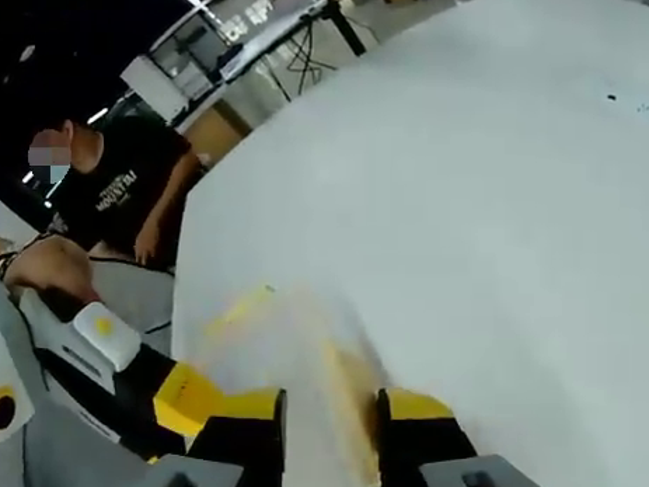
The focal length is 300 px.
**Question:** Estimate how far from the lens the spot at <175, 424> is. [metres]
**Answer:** About 0.09 metres

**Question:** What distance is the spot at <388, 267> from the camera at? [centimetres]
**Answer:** About 23 centimetres

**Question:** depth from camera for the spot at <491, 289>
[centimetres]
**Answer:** About 17 centimetres

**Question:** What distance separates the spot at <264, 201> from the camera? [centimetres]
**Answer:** About 39 centimetres

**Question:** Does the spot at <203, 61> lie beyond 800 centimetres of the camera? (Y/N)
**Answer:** N

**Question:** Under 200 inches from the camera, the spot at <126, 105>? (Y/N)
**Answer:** Y

